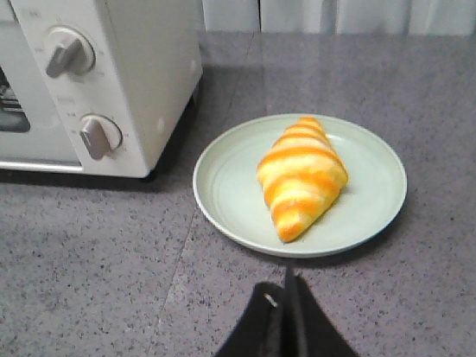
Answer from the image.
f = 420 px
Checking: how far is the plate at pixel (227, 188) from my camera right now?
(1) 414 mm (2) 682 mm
1
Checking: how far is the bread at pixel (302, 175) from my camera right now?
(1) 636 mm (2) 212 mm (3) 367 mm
3
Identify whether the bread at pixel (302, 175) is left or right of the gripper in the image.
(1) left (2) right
2
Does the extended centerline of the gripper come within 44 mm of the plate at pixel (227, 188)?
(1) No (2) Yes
1
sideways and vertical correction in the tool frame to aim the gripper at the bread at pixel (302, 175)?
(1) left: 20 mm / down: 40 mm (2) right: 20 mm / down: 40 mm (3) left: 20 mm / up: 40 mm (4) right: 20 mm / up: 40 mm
2
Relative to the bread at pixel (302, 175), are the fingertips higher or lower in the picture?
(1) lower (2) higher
1
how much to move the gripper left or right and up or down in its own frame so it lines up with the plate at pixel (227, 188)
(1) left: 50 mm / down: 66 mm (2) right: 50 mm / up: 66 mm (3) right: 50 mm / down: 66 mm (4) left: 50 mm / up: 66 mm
1
